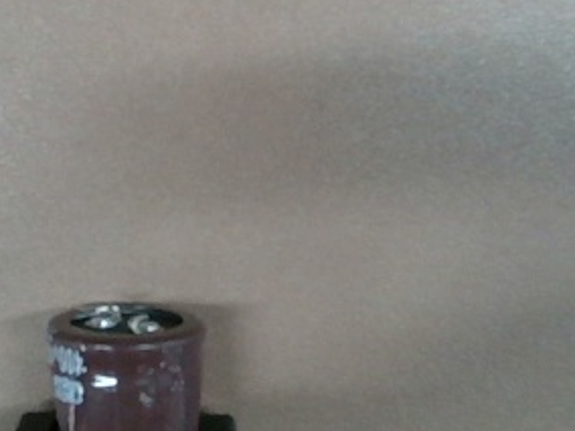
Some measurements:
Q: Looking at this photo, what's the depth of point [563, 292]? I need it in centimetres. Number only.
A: 17.2
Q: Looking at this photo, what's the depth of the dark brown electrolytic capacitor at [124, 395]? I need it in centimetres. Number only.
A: 13.3
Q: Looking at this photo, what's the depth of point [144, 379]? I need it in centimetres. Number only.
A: 13.4
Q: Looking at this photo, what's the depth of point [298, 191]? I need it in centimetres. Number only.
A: 16.2
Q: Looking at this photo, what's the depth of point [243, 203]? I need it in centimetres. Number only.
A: 16.1
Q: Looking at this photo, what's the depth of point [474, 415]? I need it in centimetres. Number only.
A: 17.2
